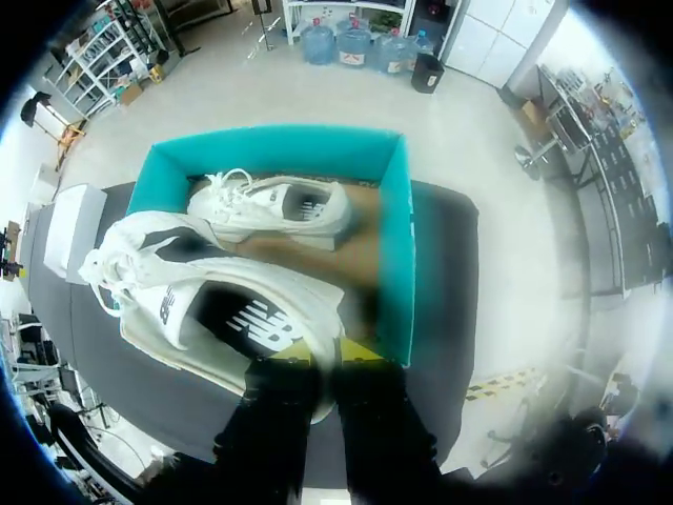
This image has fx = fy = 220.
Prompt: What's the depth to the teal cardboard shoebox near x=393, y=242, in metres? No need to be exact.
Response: Roughly 0.29 metres.

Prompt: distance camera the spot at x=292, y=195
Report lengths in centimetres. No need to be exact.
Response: Roughly 31 centimetres.

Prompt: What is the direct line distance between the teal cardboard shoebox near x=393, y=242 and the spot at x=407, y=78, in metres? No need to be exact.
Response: Roughly 1.96 metres.

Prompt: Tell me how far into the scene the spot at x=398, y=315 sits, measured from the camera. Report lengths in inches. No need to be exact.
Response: Roughly 10 inches.

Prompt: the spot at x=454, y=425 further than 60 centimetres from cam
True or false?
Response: False.

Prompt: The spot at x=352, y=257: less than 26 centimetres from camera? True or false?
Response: False.

